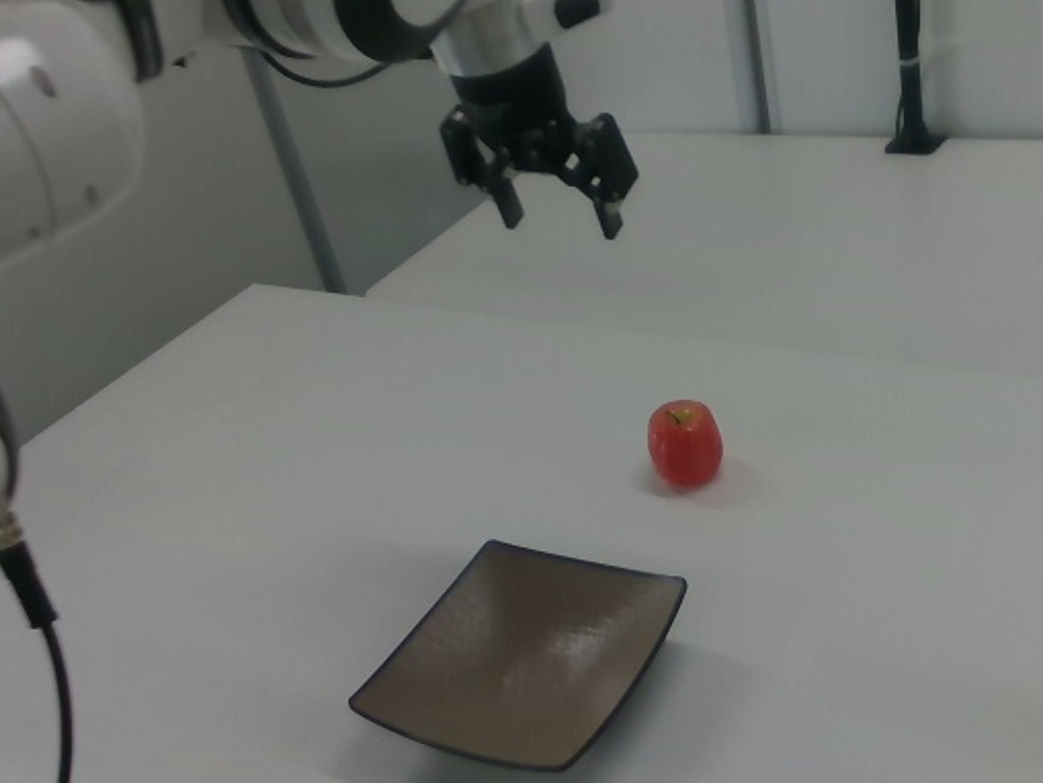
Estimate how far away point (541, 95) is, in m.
0.875
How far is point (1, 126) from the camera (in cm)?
54.5
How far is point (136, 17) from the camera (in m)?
0.712
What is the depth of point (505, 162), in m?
0.938
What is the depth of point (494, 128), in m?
0.884
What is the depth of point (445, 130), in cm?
94.5
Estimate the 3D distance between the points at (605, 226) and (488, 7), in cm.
20.5
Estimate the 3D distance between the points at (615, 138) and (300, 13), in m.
0.255
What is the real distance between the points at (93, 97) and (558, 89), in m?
0.378
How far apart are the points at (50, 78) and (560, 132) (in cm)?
40.0
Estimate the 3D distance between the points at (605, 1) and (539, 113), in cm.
9.0
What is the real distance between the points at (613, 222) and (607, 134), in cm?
8.0
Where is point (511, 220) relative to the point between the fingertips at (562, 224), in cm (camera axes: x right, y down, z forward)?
-4.2, -0.5, 1.1
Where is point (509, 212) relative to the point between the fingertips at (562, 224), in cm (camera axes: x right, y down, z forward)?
-4.3, -1.1, 0.6
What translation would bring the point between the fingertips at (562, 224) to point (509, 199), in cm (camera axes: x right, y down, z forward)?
-4.3, -2.0, 0.4
